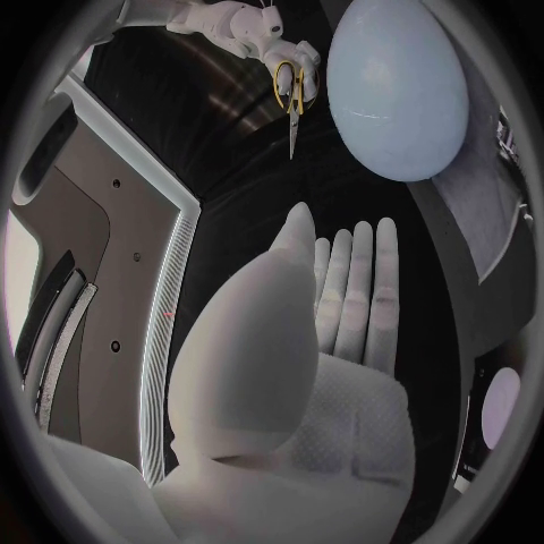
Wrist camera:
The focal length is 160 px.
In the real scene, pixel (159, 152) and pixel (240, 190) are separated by 90.4 centimeters, point to point.
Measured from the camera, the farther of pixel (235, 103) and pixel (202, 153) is pixel (202, 153).
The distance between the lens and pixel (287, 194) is 91.2 centimeters.
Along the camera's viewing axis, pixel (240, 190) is 121.8 centimeters out.
